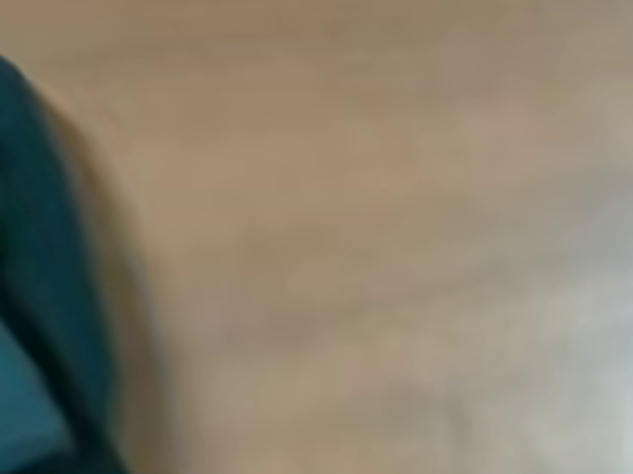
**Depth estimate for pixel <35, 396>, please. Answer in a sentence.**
The range from the camera to pixel <35, 396> is 27.8 centimetres.

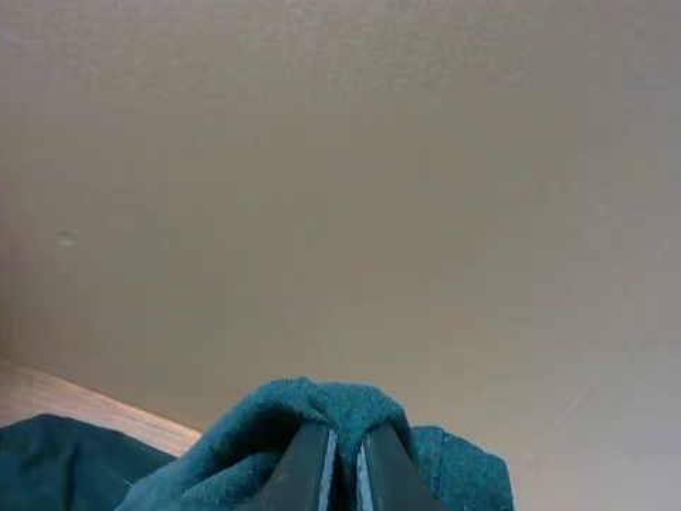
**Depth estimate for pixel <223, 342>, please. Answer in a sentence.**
The range from the camera to pixel <223, 342> is 59.9 centimetres.

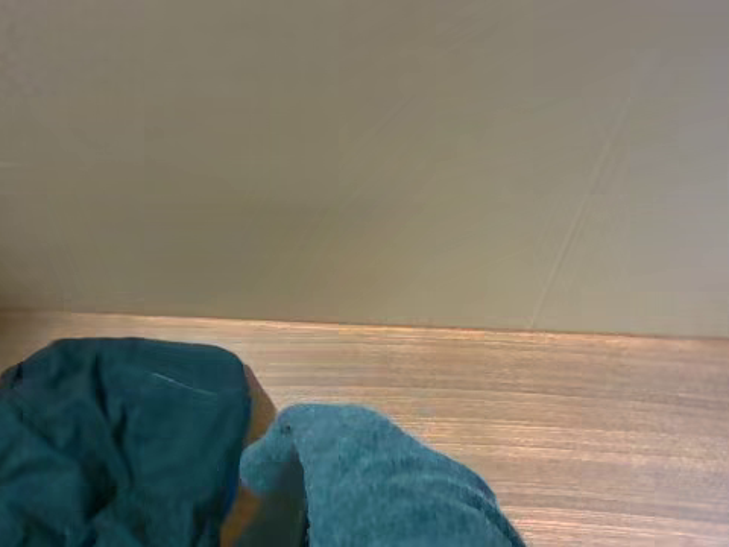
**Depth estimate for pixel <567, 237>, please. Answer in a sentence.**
The range from the camera to pixel <567, 237> is 55.6 centimetres.

